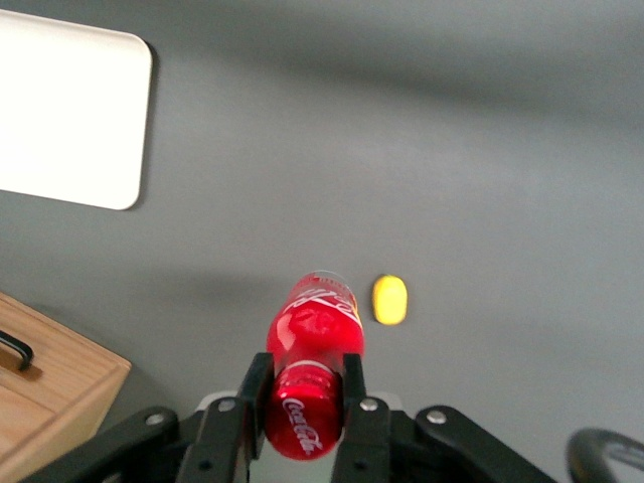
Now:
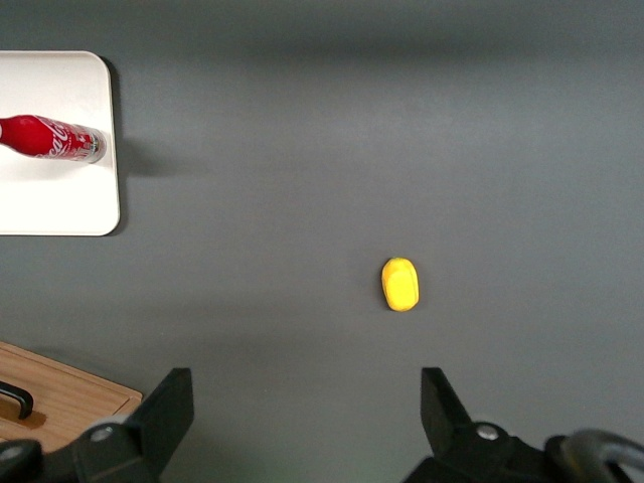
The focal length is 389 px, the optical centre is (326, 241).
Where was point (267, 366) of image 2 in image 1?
[253, 355]
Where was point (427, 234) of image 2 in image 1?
[421, 258]
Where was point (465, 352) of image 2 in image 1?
[437, 371]
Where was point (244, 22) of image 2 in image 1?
[286, 34]
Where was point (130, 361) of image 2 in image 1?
[124, 331]
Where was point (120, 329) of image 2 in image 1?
[120, 299]
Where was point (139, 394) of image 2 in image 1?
[127, 363]
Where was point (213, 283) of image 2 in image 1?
[216, 270]
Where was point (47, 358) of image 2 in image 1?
[45, 316]
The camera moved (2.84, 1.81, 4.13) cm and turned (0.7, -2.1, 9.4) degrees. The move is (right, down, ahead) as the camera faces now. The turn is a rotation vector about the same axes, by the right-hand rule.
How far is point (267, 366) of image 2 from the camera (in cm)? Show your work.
Match in image 1: (253, 355)
Lens distortion: small
Without the rotation = (253, 355) rotated by (-0.7, 2.1, -9.4) degrees = (287, 369)
Parallax in x = 287 - 267 = 20 px
Pixels from centre = 287 - 326 = -39 px
Depth = (focal length * move right - pixels from centre * move ahead) / parallax = (389 * 2.84 - (-39) * 4.13) / 20 = (1104.76 - (-161.07)) / 20 = 1265.83 / 20 = 63.3 cm
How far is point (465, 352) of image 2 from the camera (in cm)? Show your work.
Match in image 1: (437, 371)
Lens distortion: small
Without the rotation = (437, 371) rotated by (-0.7, 2.1, -9.4) degrees = (474, 356)
Parallax in x = 474 - 465 = 9 px, too small to triangulate
Depth ≈ 61.1 cm
